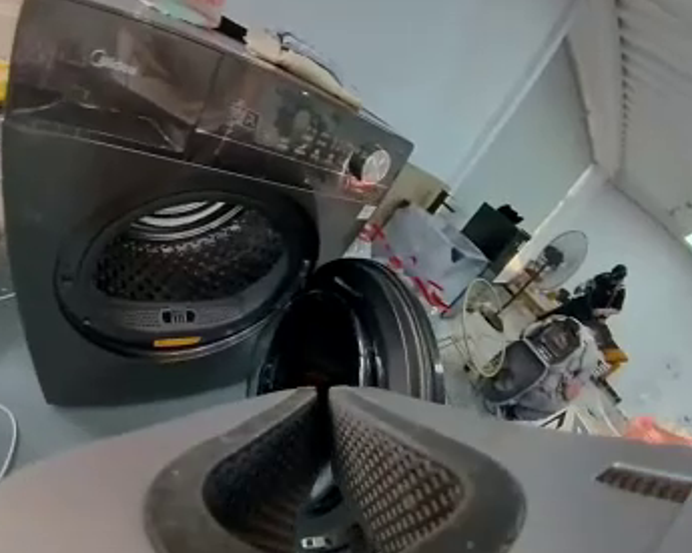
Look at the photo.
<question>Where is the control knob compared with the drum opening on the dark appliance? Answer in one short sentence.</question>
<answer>The knob is above and to the right of the drum opening.</answer>
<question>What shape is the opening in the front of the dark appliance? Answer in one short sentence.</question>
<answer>The opening is round.</answer>
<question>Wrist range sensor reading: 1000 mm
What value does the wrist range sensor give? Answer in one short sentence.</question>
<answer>The wrist range sensor reads 1000 mm.</answer>
<question>Work out whether the spot at 524,263 or the machine located at 73,133 is the more distant one. Reply in plain English.</question>
<answer>The farther one is the spot at 524,263.</answer>
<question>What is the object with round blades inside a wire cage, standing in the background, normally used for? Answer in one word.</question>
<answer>Cooling</answer>
<question>Measure the straight-line distance from the spot at 524,263 to the machine located at 73,133. [inches] Reply in plain English.</question>
<answer>My estimate is 211.9 inches.</answer>
